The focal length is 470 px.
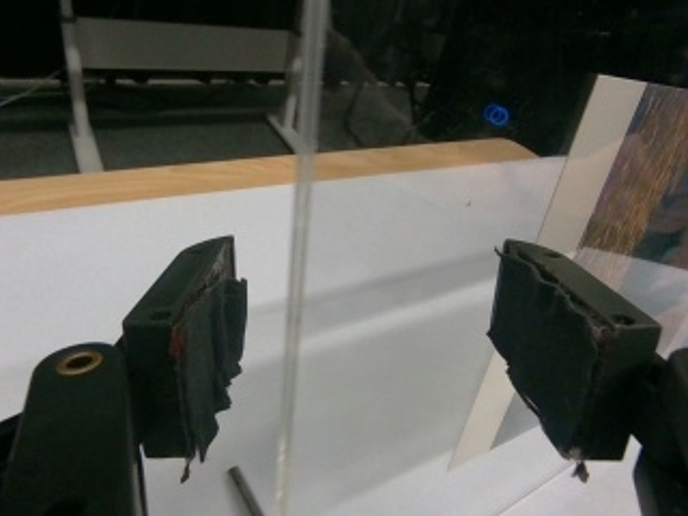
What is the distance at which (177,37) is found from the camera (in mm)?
1615

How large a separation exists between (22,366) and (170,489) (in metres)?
0.100

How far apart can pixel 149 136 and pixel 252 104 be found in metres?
0.594

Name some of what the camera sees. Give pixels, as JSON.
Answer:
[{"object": "panel", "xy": [297, 269]}]

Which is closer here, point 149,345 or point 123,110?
point 149,345

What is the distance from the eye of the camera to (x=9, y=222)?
29.8 cm

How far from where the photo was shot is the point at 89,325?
250 millimetres

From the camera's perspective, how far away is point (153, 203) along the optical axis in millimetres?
349

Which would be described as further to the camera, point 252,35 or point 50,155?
point 252,35

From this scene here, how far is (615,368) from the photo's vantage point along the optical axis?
2.87 inches

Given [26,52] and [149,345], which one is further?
[26,52]

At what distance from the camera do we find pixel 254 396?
24.0 cm

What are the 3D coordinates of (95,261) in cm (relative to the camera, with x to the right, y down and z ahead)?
(-15.8, 0.2, 28.9)

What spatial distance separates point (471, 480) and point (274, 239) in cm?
20.6

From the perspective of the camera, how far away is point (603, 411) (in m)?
0.075

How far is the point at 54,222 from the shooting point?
308 mm

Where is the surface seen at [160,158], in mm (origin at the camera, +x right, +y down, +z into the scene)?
(-655, -356, 1633)

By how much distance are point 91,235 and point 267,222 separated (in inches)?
4.91
